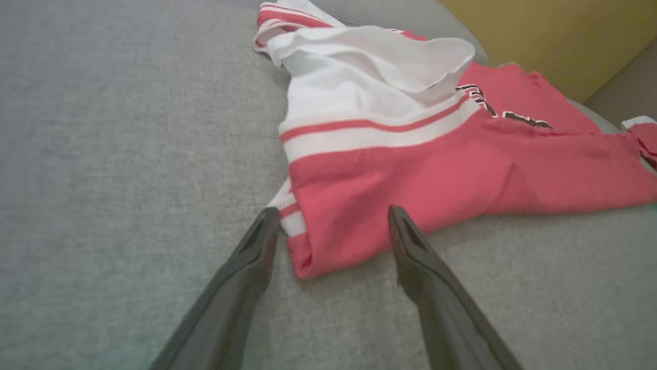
(1) Which object lies further away from the lens, the spot at 629,182 or the spot at 505,147?
Solution: the spot at 629,182
(2) the depth at the spot at 471,134 in cm?
Solution: 16.6 centimeters
(3) From the camera's point of view, is the spot at 133,184 more than 5 centimeters away?
Solution: yep
(4) For this image, determine the depth of the spot at 131,264. (Unit: cm)
Solution: 8.2 centimeters
(5) So how far away from us is the spot at 335,57 in this picture in cm?
Solution: 15.0 centimeters
(6) Between the spot at 629,182 and the spot at 335,57, what's the distance in cm?
Solution: 29.2 centimeters
(7) Where along the depth axis is the spot at 441,128, counting from the camera in cm?
Solution: 15.3 centimeters
(8) Straight-line distance, the spot at 131,264 to the spot at 441,128 in cm?
Solution: 15.4 centimeters
